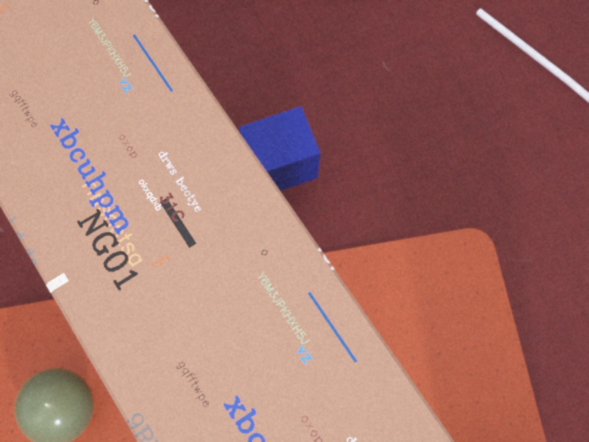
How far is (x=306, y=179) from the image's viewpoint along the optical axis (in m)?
0.474

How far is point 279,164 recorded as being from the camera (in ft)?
1.445

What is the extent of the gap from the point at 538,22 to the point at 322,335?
1.312 feet

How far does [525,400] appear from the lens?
1.442 ft

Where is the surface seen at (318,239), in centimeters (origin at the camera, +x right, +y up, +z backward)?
(1.4, -1.1, -46.9)

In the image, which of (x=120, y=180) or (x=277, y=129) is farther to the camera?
(x=277, y=129)

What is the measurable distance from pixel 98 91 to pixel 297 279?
0.220 ft

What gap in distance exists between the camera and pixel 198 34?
0.509 meters

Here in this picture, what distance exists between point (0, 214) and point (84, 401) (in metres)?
0.133

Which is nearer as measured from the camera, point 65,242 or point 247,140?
point 65,242

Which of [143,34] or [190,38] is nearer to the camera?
[143,34]

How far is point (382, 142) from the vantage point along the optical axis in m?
0.488

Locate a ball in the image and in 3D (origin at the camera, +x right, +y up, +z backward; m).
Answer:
[53,406], at (-0.120, -0.092, -0.398)

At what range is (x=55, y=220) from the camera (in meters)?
0.184

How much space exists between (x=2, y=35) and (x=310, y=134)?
261 mm

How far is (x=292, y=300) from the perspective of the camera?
0.179m

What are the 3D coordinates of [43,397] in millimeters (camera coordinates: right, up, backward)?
(-125, -88, -399)

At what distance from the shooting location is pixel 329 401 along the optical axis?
0.565 feet
